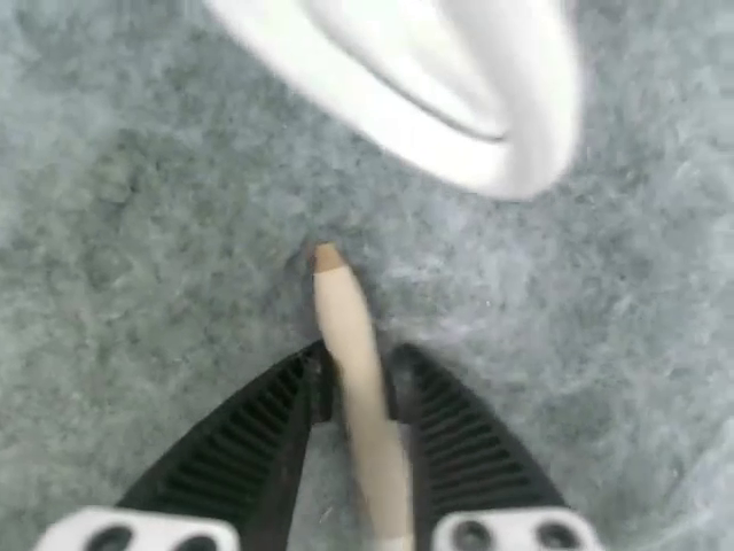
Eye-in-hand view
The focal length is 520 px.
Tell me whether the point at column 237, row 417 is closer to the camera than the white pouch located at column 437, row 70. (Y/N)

Y

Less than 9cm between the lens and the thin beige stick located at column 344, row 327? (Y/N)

N

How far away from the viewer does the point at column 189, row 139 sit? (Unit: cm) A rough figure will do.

approx. 12cm

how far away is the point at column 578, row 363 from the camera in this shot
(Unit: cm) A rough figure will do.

approx. 13cm

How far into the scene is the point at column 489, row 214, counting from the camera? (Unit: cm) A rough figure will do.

approx. 13cm

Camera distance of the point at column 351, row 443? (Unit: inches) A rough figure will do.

approx. 5in

